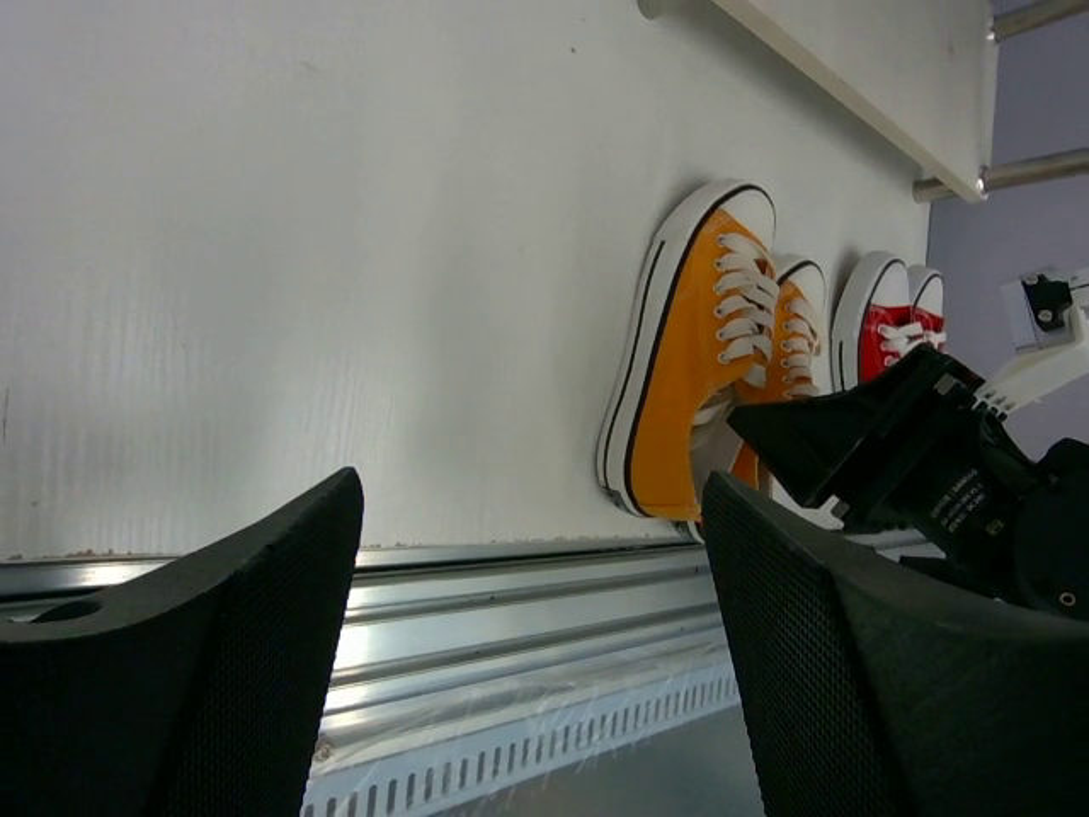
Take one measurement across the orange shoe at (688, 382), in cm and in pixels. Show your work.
Real size ≈ 23.0 cm
Edges: (655, 515), (740, 183)
Size in the image = √((740 - 655)² + (515 - 183)²) = 343 px
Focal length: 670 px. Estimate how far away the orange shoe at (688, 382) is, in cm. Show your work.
Depth = focal length · real size / size in the image = 670 · 23.0 / 343 = 44.9 cm
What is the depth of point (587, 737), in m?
0.431
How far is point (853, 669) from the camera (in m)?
0.082
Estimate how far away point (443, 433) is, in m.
0.352
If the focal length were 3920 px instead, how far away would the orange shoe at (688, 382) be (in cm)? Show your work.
Depth = focal length · real size / size in the image = 3920 · 23.0 / 343 = 262.9 cm
